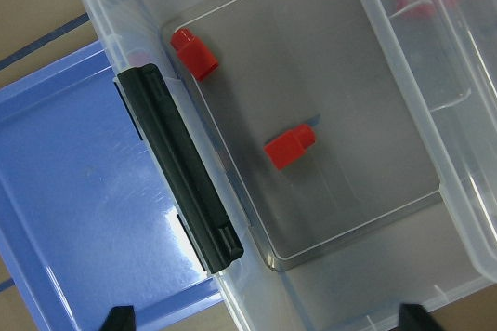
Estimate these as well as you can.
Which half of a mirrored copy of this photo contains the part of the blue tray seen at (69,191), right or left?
right
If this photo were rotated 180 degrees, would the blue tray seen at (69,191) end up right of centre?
yes
